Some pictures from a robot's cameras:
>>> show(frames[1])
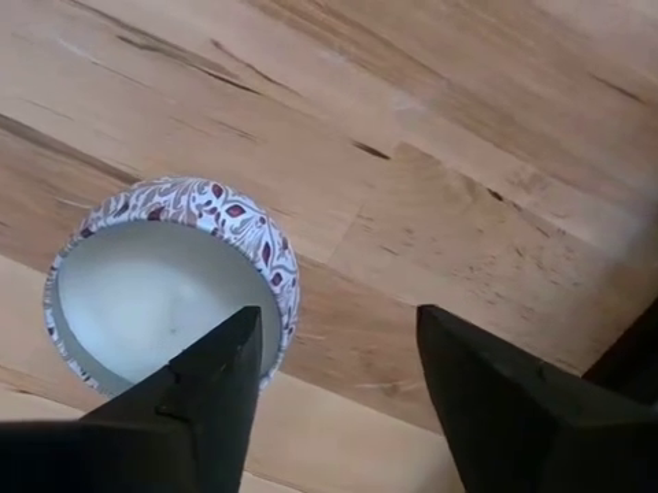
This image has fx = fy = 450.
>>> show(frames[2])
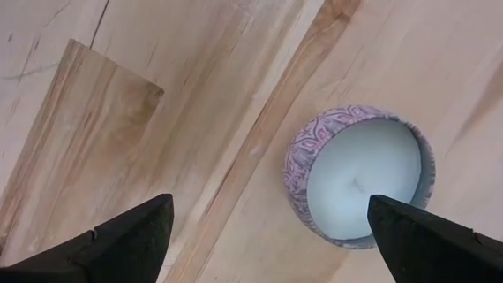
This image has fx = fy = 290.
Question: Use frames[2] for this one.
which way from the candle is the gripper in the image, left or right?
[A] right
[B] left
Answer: B

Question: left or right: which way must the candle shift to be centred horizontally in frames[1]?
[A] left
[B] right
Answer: B

